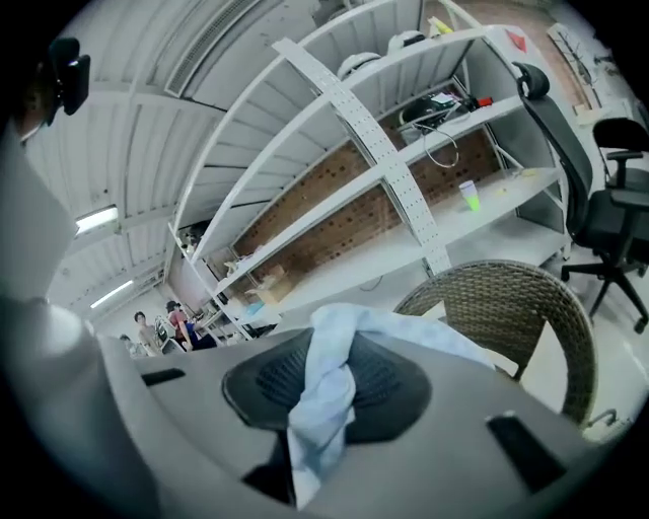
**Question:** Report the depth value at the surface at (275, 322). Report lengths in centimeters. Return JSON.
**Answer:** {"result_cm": 226.0}

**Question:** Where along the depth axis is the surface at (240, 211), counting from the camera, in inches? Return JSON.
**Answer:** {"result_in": 45.6}

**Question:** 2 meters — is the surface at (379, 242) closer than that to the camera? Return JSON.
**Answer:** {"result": true}

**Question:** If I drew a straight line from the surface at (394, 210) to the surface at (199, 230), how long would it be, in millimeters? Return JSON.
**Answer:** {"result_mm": 1884}

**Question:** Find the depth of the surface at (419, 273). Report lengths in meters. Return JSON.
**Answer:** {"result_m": 1.190}

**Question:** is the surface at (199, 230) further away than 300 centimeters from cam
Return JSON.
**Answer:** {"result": false}

